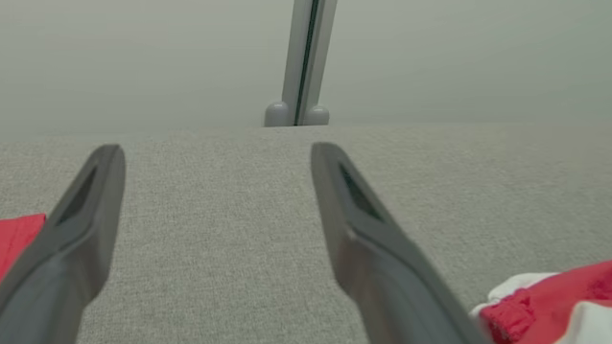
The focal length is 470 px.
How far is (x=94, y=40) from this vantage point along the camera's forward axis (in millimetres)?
644

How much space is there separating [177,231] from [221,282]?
0.054 m

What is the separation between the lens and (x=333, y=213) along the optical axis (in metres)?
0.091

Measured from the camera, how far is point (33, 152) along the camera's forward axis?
15.15 inches

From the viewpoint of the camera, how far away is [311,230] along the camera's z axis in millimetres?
331

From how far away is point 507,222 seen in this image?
0.369m

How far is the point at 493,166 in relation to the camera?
44.6cm

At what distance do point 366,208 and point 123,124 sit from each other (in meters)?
0.720

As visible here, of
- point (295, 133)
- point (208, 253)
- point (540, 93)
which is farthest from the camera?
point (540, 93)

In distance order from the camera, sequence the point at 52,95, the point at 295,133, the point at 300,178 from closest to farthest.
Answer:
the point at 300,178
the point at 295,133
the point at 52,95

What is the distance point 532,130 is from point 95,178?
0.538 metres

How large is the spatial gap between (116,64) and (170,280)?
505mm

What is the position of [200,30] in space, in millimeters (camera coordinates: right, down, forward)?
(-158, -216, 686)

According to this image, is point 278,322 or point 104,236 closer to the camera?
point 104,236

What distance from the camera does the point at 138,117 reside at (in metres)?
0.737

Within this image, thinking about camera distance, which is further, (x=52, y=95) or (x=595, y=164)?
(x=52, y=95)

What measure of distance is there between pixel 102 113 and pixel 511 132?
57.2 cm

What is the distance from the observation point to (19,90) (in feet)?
2.140

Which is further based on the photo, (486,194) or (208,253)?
(486,194)

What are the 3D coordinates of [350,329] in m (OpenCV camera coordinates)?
(0.023, 0.084, 0.268)

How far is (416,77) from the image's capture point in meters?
0.830

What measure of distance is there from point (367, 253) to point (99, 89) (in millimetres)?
707

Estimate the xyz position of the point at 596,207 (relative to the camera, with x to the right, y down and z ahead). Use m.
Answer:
(0.226, 0.026, 0.407)
